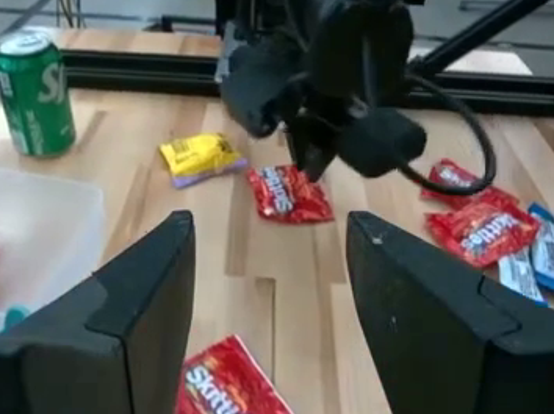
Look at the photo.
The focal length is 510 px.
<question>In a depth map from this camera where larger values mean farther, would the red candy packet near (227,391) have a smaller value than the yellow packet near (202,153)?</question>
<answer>yes</answer>
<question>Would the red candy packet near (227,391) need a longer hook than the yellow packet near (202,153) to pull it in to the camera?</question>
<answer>no</answer>
